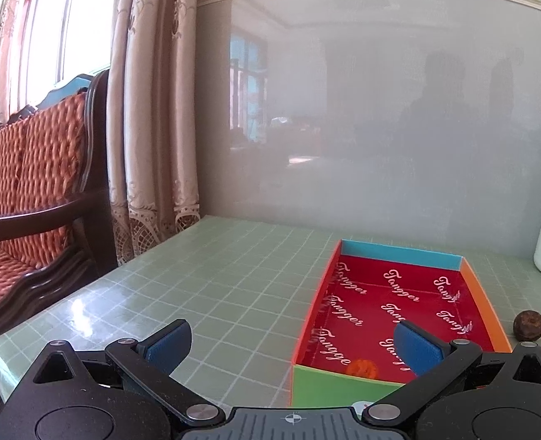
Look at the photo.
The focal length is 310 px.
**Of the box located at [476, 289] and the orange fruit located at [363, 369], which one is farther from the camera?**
The box is more distant.

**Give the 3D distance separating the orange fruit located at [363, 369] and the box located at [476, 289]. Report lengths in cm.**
Somewhere around 16.4cm.

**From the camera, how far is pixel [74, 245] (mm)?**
It's roughly 683mm from the lens.

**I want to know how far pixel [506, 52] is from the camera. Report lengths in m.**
That's 0.400m.

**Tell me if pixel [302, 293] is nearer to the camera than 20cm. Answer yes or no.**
No

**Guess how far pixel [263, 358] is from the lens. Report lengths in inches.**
10.2in.

